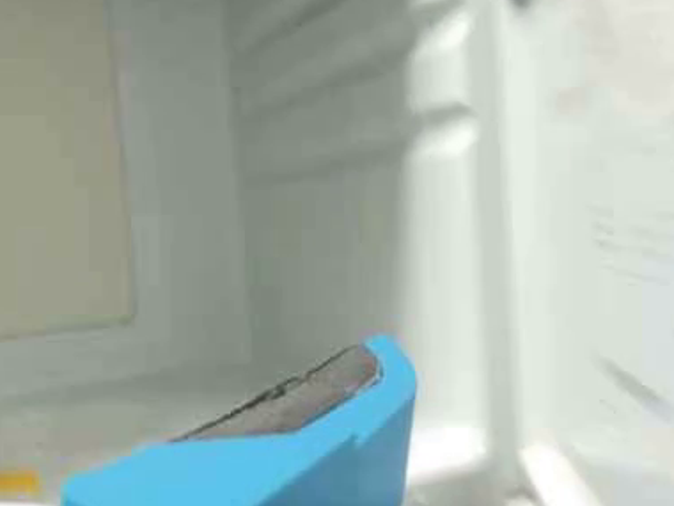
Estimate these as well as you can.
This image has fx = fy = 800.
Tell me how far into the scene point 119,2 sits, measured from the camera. 510 mm
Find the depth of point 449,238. 334 mm
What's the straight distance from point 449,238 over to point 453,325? 36 mm
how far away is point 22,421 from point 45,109 195 mm
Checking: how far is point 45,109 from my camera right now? 495 mm
